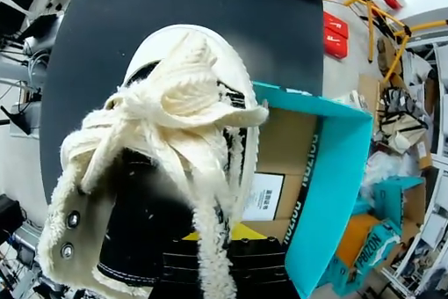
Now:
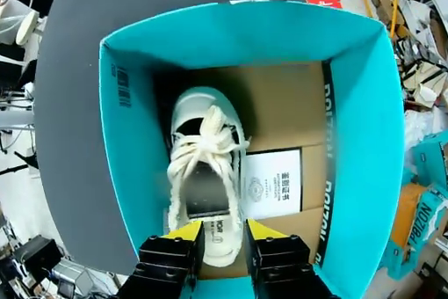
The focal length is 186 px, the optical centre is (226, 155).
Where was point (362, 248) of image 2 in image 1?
[315, 254]
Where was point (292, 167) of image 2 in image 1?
[275, 187]
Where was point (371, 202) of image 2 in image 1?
[326, 224]
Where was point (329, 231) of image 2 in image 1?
[292, 238]
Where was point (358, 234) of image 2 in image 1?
[314, 243]
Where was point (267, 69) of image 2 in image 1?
[277, 113]
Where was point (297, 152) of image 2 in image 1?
[281, 177]
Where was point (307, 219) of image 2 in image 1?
[277, 226]
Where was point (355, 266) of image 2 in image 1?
[308, 266]
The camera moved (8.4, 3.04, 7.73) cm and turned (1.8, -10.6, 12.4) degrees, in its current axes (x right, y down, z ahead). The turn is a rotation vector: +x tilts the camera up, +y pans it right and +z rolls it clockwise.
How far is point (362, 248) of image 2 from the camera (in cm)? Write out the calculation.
In image 1: (315, 254)
Lens distortion: too large to triangulate
Estimated depth ≈ 18.3 cm
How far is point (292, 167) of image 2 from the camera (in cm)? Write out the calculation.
In image 1: (275, 187)
Lens distortion: small
With the camera's turn undone = (275, 187) rotated by (-1.8, 10.6, -12.4) degrees = (321, 180)
Shift in x = 321 − 292 = 29 px
Pixels from centre = 321 − 226 = 95 px
Depth = (focal length × move right − pixels from centre × move ahead) ÷ shift = (186 × 8.4 − 95 × 7.73) ÷ 29 = (1562.4 − 734.35) ÷ 29 = 828.05 ÷ 29 = 28.6 cm
